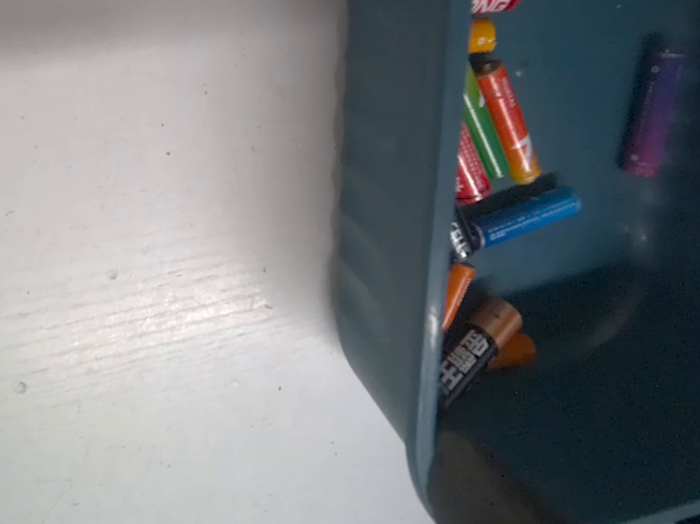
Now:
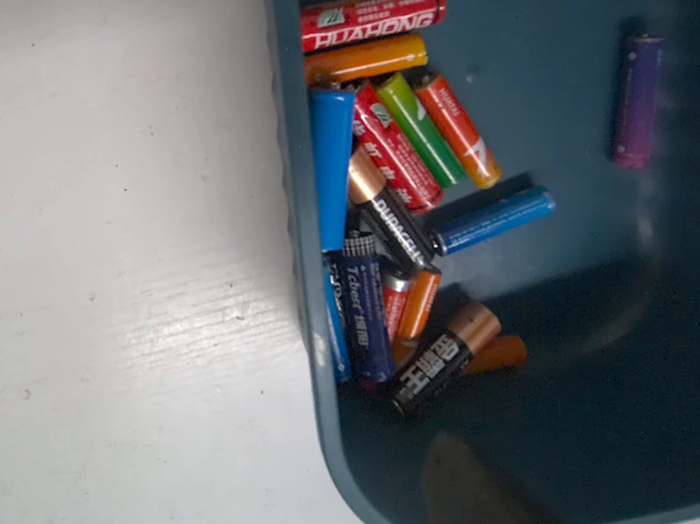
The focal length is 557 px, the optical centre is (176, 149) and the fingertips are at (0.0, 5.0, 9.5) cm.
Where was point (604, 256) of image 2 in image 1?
[604, 261]
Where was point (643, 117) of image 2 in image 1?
[657, 128]
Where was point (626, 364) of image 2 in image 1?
[615, 368]
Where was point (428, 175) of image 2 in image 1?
[481, 165]
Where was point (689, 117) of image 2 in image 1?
[693, 133]
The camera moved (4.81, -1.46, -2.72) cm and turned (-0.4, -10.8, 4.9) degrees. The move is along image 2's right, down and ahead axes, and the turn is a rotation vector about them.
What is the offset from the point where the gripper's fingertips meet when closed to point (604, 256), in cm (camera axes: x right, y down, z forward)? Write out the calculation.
Match in image 1: (604, 261)
Lens distortion: small
With the camera's turn undone = (604, 261) rotated by (0.4, 10.8, -4.9) degrees = (811, 229)
Disparity in x = 811 - 604 = 207 px
Pixels from centre = 811 - 176 = 635 px
Depth = (focal length · move right - pixels from centre · move ahead) / disparity = (557 · 4.81 - 635 · (-2.72)) / 207 = (2679.17 - (-1727.2)) / 207 = 4406.37 / 207 = 21.3 cm
Right of the camera ≈ 16.4 cm
Down from the camera ≈ 3.8 cm
Offset = (right, down, depth) - fingertips = (16.4, 3.8, 21.3) - (0.0, 5.0, 9.5) = (16.4, -1.2, 11.8) cm
Between the fingers? no
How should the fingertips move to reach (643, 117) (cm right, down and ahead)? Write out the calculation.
Match in image 1: (657, 128)
Lens distortion: small
With the camera's turn undone = (657, 128) rotated by (0.4, 10.8, -4.9) degrees = (874, 64)
Disparity in x = 874 - 643 = 231 px
Pixels from centre = 874 - 176 = 698 px
Depth = (focal length · move right - pixels from centre · move ahead) / disparity = (557 · 4.81 - 698 · (-2.72)) / 231 = (2679.17 - (-1898.56)) / 231 = 4577.73 / 231 = 19.8 cm
Right of the camera = (x - centre x) · depth / focal length = (643 - 176) · 19.8 / 557 = 16.6 cm
Down from the camera = (y - centre y) · depth / focal length = (117 - 149) · 19.8 / 557 = -1.1 cm
Offset = (right, down, depth) - fingertips = (16.6, -1.1, 19.8) - (0.0, 5.0, 9.5) = (16.6, -6.1, 10.3) cm
Between the fingers? no
